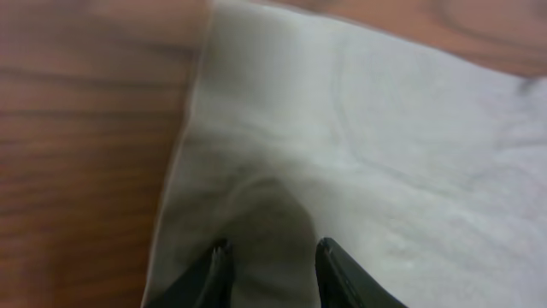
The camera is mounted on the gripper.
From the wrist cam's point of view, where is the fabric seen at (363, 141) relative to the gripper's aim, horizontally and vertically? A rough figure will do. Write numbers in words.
right: four centimetres, up: two centimetres
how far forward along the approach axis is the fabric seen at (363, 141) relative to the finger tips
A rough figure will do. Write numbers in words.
five centimetres
